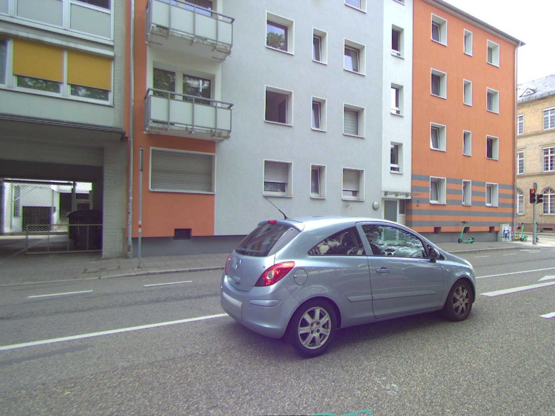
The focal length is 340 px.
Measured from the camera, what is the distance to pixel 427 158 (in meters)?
17.4

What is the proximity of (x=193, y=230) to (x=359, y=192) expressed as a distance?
25.2 feet

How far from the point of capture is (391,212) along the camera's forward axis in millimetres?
16947

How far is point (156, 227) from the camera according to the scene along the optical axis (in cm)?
1135

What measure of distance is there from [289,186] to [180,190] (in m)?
4.24

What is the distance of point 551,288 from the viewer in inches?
252

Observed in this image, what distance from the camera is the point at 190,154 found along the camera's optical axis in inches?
479

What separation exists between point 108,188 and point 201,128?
10.9 feet

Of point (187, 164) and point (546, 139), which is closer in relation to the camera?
point (187, 164)

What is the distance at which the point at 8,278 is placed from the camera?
316 inches

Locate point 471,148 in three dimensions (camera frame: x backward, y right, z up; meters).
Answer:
(-19.22, 11.30, 3.32)

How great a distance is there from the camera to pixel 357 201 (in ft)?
49.9

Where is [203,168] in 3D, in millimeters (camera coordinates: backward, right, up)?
(-12365, -2614, 1357)

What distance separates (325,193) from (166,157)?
6433 mm

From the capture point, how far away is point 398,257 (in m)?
4.28

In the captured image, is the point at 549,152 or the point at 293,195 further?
the point at 549,152

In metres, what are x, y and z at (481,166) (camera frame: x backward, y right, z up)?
(-19.62, 12.12, 2.37)

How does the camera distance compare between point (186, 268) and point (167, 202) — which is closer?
point (186, 268)

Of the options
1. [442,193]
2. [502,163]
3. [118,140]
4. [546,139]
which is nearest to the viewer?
[118,140]

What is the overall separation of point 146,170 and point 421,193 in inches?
513

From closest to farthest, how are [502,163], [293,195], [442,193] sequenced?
[293,195]
[442,193]
[502,163]

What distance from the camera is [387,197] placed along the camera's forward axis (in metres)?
16.7

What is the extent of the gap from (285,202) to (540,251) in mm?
10967
